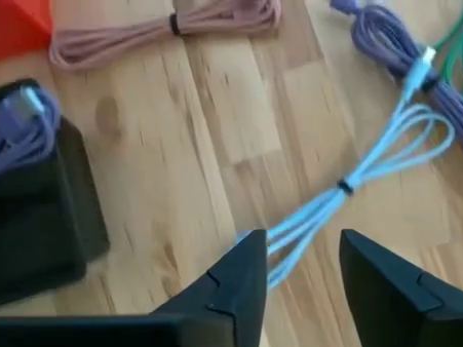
Should the camera swing left or right to carry the black basket at pixel (x=34, y=234) away from the centre of the view? right
Which thirds line could the black basket at pixel (x=34, y=234) reach without crossing the centre of the frame: left or right? left
